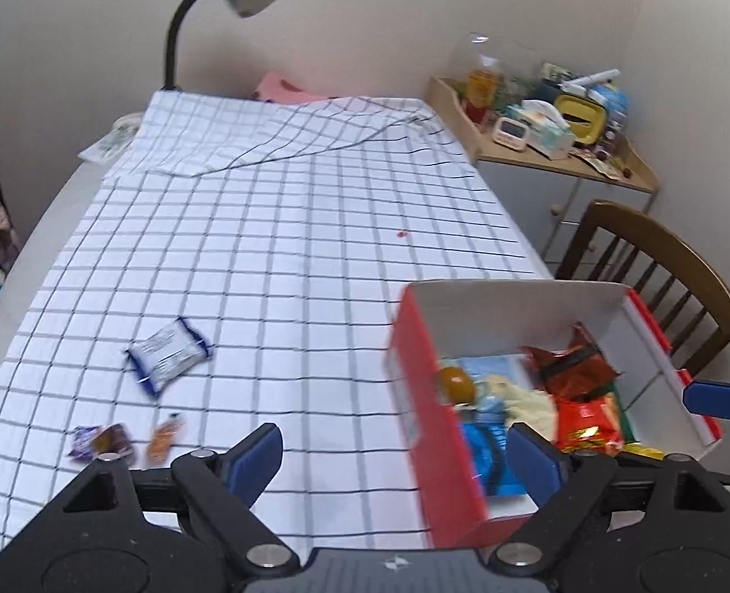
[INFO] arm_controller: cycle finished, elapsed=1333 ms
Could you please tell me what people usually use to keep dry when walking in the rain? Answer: An umbrella or a raincoat.
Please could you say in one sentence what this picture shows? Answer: It shows a gripper's view of a table with a checked cloth, some small wrapped packets and an open box of colourful packages.
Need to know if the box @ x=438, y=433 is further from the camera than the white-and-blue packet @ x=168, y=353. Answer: no
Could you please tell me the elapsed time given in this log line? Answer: The elapsed time is 1333 ms.
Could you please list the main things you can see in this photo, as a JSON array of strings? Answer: ["table", "checked tablecloth", "red and white box", "wrapped packets", "wooden chair", "cabinet", "lamp", "gripper"]
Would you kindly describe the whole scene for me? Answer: A table covered with a white cloth with a dark grid pattern fills most of the view, with a few small wrapped packets lying on it. An open red and white box holding colourful packets sits on the right, near a wooden chair. Behind the chair is a cabinet with assorted items on top, and dark gripper parts show along the bottom edge.
